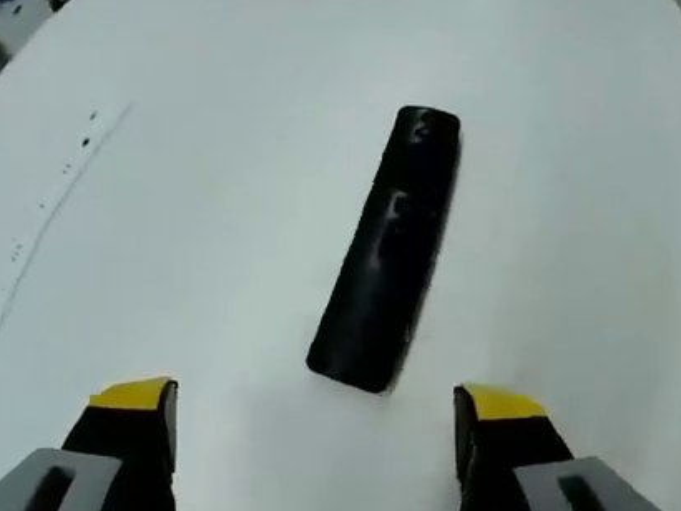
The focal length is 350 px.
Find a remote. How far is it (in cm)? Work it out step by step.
Position in the image: (389, 248)
Edges: (355, 233), (435, 263)
Span in the image = sqrt((435 - 355)**2 + (263 - 233)**2) = 85 px
Physical span ~ 4.1 cm
Depth = focal length * physical span / span in the image = 350 * 4.1 / 85 = 16.9 cm
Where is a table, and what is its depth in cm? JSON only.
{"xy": [186, 83], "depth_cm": 26.7}
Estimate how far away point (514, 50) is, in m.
0.228
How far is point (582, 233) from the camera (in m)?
0.158
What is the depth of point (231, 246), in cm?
19.1
